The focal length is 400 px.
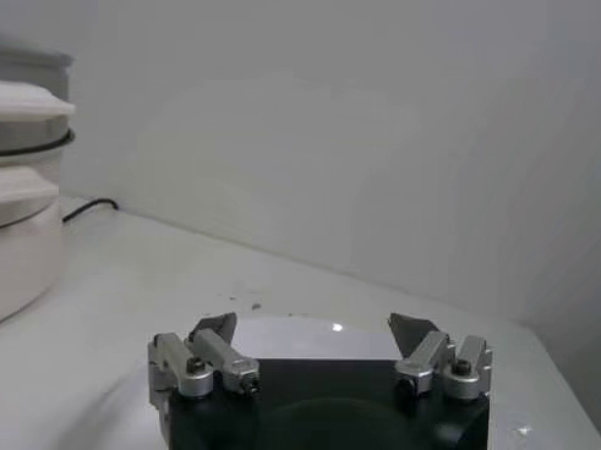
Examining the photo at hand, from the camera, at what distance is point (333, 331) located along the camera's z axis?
1.308 feet

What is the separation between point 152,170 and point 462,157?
17.26 inches

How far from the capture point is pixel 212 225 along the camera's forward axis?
1.990 feet

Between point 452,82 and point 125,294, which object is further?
point 452,82

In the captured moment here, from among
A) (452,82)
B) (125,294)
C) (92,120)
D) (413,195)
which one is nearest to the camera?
(125,294)

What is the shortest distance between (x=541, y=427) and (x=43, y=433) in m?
0.394

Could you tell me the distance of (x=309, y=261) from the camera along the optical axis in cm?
58.2

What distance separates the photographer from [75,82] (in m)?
0.600

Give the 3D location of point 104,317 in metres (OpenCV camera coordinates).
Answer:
(-0.188, 0.088, 0.379)

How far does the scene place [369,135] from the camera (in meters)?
0.510

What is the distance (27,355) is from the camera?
12.34 inches

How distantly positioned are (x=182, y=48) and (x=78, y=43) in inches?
6.78

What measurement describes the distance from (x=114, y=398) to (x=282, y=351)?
148 mm

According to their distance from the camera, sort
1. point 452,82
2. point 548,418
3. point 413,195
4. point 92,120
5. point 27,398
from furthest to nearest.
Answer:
point 92,120 > point 413,195 > point 452,82 > point 548,418 > point 27,398

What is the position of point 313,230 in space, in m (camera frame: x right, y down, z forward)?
(0.019, 0.008, 0.567)

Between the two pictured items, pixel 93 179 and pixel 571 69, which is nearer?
pixel 571 69

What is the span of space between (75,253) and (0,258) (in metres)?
0.170

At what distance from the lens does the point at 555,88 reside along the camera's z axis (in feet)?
1.461

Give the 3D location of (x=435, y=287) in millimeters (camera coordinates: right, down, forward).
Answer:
(184, 86, 548)

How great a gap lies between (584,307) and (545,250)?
93mm

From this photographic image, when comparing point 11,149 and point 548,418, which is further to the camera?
point 548,418

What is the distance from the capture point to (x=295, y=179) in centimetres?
55.2

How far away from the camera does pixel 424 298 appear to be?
55.6cm
